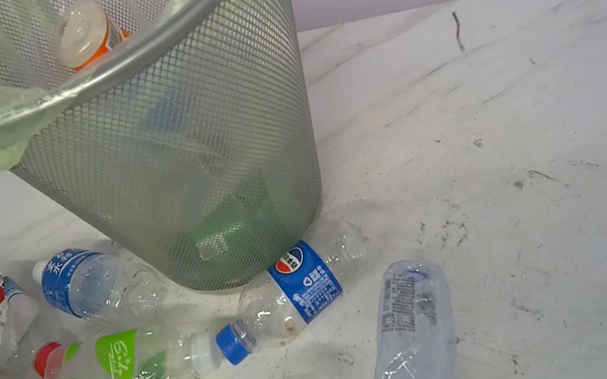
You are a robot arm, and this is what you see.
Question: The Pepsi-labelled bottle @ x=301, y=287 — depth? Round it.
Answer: 33cm

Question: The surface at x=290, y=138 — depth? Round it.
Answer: 30cm

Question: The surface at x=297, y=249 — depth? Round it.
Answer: 35cm

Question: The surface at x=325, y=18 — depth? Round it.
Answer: 59cm

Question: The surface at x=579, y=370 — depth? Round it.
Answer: 32cm

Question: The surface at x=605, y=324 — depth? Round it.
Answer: 33cm

